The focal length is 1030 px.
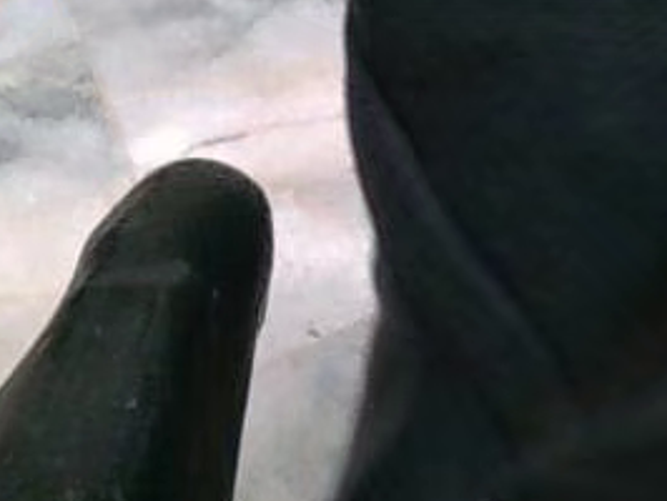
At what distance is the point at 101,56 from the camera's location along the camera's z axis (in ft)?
3.110

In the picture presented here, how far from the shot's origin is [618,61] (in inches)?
3.57

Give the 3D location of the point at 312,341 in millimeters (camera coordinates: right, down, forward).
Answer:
(-15, 76, 863)

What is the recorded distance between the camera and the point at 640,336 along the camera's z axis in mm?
99

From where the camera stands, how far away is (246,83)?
93.7 centimetres

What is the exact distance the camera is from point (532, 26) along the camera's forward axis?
3.59 inches

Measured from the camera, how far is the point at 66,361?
0.222ft

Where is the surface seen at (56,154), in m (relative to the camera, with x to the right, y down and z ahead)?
(-0.242, -0.087, 0.916)

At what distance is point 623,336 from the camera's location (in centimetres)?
10.0

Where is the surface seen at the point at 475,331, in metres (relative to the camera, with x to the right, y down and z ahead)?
(0.015, 0.008, 0.105)

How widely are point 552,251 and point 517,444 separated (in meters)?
0.023

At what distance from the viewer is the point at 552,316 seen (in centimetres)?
10.1

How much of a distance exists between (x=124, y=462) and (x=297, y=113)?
2.878ft

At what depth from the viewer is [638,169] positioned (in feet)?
0.308
